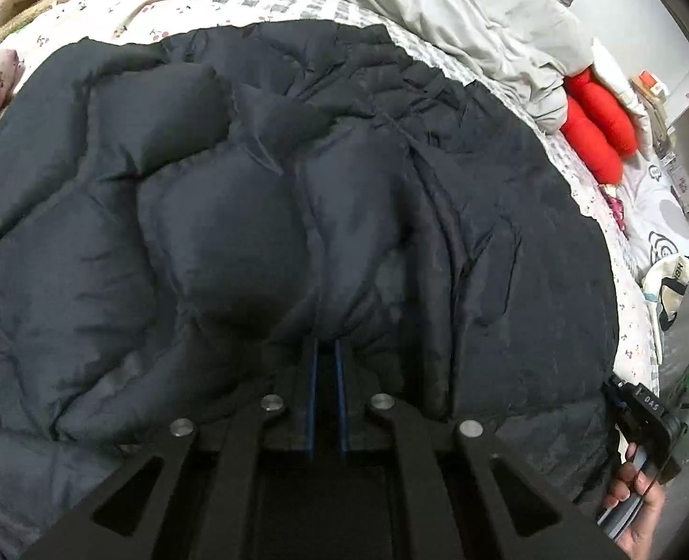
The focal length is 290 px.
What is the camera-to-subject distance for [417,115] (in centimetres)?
19.3

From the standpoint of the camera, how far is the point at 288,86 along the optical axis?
14.8 cm

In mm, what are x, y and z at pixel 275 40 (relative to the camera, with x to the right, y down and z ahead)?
(-45, -167, 145)

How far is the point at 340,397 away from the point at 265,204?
0.081 metres

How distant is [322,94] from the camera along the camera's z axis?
15.5cm

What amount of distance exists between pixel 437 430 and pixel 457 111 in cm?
24.7

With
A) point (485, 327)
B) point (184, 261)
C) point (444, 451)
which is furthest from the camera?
point (485, 327)

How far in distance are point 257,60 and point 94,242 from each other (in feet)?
0.482

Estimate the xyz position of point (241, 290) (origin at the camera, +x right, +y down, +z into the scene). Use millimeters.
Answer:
(-39, 4, 104)

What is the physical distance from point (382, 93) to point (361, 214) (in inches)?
4.72

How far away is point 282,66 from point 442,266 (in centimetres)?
15.9

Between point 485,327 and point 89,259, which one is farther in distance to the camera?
point 485,327

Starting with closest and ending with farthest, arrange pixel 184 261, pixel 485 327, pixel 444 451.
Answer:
pixel 444 451 < pixel 184 261 < pixel 485 327

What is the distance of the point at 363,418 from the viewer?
0.075 metres

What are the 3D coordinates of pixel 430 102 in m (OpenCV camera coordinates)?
(0.074, -0.148, 0.202)

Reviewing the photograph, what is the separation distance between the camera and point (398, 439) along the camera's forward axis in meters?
0.064

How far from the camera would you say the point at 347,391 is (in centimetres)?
8.4

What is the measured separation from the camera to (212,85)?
10.9cm

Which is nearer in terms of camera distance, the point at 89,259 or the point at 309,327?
the point at 89,259

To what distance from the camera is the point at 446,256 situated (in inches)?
5.74

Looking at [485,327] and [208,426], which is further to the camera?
[485,327]

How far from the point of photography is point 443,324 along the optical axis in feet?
0.434

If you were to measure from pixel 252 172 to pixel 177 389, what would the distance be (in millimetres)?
92
